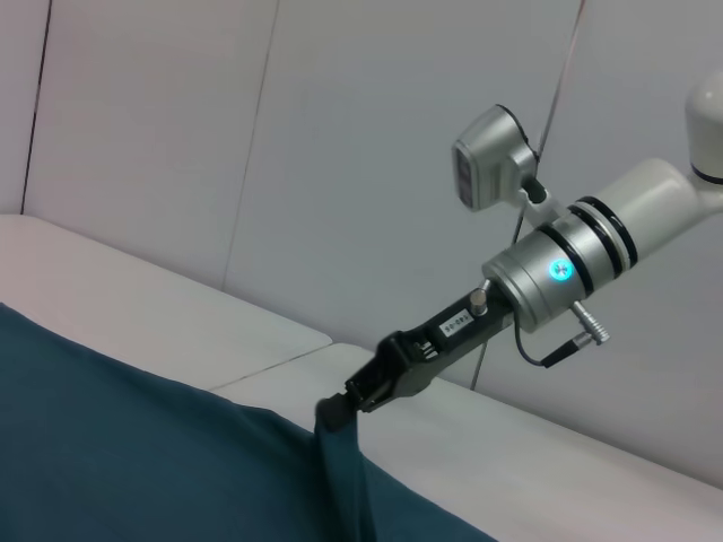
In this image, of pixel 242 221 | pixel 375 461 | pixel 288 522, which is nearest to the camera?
pixel 288 522

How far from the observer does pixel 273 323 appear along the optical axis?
88.8 centimetres

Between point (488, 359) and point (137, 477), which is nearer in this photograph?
point (137, 477)

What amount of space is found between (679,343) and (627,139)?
22.5 centimetres

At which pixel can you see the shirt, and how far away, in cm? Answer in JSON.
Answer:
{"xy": [124, 439], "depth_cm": 51.9}

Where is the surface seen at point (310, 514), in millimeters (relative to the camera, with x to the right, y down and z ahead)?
(-30, 166, 479)

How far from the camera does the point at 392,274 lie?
86.8cm

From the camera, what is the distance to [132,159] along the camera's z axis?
3.353ft

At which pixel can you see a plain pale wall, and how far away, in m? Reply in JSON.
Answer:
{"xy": [282, 136], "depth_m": 0.916}

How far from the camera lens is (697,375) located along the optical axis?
0.73 metres

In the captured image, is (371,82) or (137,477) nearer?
(137,477)

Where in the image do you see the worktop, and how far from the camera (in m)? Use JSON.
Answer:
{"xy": [147, 300], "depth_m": 0.851}

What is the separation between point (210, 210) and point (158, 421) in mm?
472

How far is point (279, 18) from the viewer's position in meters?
0.90

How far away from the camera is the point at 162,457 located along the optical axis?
0.51 metres

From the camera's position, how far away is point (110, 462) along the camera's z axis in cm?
48.6

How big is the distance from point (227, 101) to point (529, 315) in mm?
613

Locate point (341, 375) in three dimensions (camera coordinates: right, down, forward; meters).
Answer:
(-0.014, 0.112, 0.766)

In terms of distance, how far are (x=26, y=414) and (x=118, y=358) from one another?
5.82 inches

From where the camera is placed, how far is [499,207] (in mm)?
800
